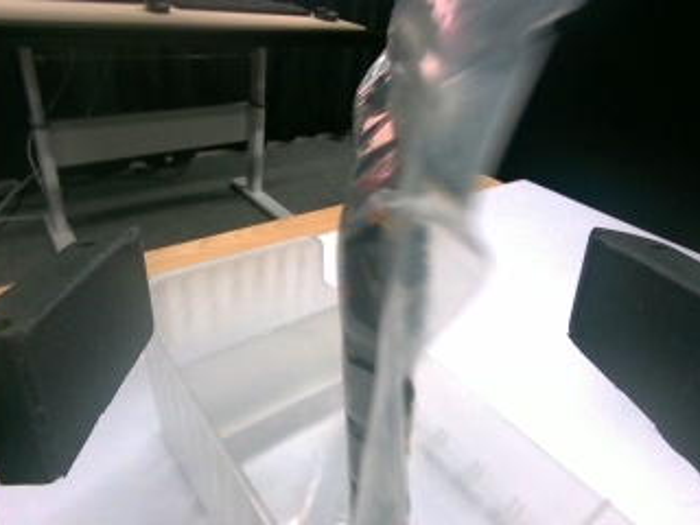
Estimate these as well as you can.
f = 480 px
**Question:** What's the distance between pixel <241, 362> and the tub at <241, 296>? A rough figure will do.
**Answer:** 4 cm

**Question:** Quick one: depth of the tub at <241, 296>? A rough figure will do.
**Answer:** 27 cm

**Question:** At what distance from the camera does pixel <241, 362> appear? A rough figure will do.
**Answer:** 25 cm

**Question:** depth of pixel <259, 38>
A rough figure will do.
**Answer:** 111 cm

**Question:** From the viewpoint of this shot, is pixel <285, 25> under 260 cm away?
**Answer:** yes

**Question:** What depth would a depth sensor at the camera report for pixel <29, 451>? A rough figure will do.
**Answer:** 6 cm

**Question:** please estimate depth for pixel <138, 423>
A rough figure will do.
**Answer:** 27 cm

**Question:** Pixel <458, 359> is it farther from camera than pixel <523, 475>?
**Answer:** yes

